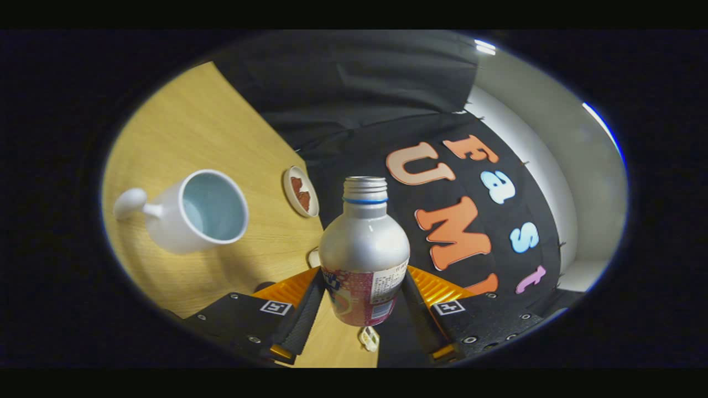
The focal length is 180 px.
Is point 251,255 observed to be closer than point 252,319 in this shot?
No

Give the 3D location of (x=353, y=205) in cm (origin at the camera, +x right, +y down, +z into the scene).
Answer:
(-0.4, -0.1, 10.7)

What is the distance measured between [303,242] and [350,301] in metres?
0.418

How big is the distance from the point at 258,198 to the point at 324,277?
297mm

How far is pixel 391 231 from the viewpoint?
0.110 m

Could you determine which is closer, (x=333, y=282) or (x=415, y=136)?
(x=333, y=282)

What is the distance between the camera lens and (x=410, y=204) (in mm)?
770

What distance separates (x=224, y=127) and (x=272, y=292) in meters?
0.349

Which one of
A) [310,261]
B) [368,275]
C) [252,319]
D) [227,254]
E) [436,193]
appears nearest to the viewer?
[252,319]

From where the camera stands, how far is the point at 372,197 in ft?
0.342

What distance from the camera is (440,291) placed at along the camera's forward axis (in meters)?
0.094

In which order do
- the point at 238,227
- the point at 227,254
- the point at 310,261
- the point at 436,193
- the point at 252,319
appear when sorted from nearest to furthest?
the point at 252,319
the point at 238,227
the point at 227,254
the point at 310,261
the point at 436,193

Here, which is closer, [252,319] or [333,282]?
[252,319]

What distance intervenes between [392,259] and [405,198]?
70.7 cm

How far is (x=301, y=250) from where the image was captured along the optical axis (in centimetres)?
46.2

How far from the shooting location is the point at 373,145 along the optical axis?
0.884 m

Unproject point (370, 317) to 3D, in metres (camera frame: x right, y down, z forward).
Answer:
(0.009, 0.102, 0.119)

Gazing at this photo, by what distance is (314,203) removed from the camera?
2.152ft

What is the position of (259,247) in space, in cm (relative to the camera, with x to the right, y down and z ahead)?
(-18.1, 8.6, 28.2)

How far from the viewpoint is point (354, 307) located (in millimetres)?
113

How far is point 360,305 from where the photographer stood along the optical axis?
0.111 m

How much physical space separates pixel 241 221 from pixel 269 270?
19.3 cm

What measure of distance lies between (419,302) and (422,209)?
708 millimetres
